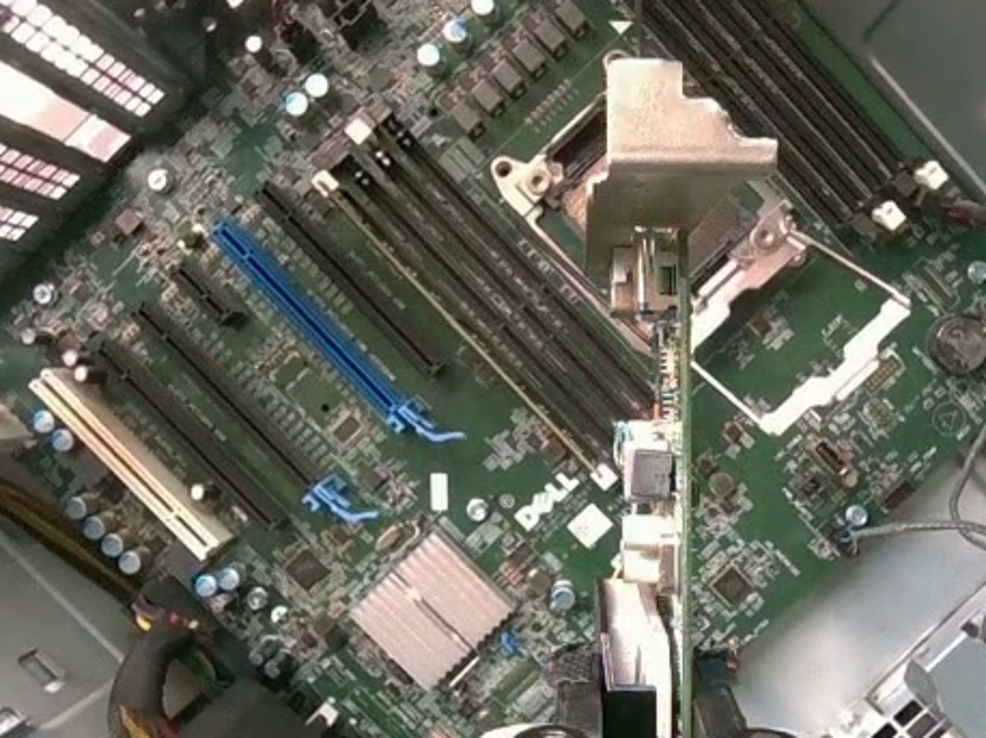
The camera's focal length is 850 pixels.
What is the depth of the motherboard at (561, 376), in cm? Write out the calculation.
Physical span ~ 28.7 cm
Edge pixels: (226, 65), (801, 600)
Span in pixels = sqrt((801 - 226)**2 + (600 - 65)**2) = 785 px
Depth = focal length * physical span / span in pixels = 850 * 28.7 / 785 = 31.1 cm
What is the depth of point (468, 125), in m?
0.30
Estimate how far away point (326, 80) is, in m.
0.30
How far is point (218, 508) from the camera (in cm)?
31.1
